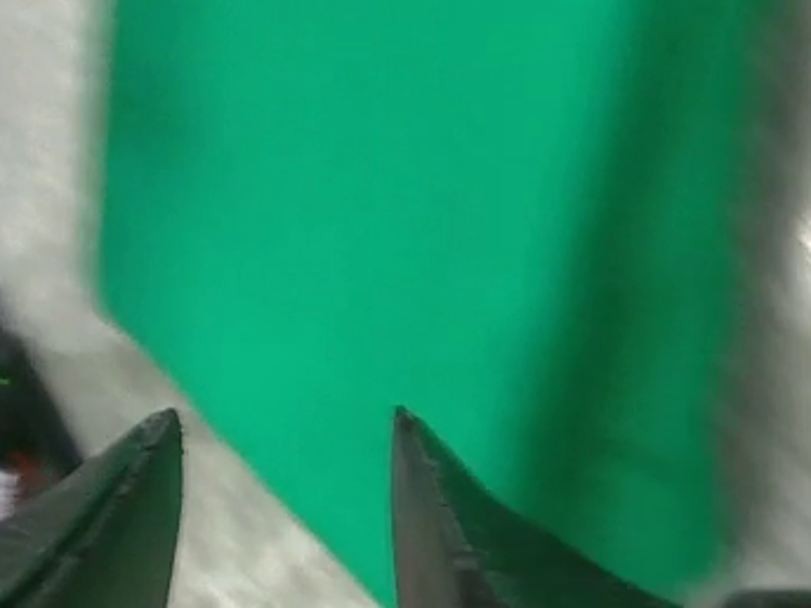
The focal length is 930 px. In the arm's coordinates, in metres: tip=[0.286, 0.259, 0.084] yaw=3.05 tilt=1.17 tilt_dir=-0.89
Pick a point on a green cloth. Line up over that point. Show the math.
Green cloth: pixel (326, 43)
Going straight down, the gripper lands at: (536, 394)
Error right in the image ≈ -0.074 m
Error up in the image ≈ 0.074 m
Image right, in the arm's axes = (cos(yaw), sin(yaw)) = (cos(3.05), sin(3.05)) = (-0.996, 0.091)
Image up, in the arm's axes = (-sin(yaw), cos(yaw)) = (-0.091, -0.996)
Move = error right × image right + error up × image up = -0.074 × (-0.996, 0.091) + 0.074 × (-0.091, -0.996) = (0.067, -0.080) m
New position = tip + move = (0.286, 0.259) + (0.067, -0.080) = (0.353, 0.179) m
Distance to move = √(0.067² + (-0.080)²) = 0.104 m
Lined up before the move (within 0.02 m)? 0.104 ≥ 0.02, so no
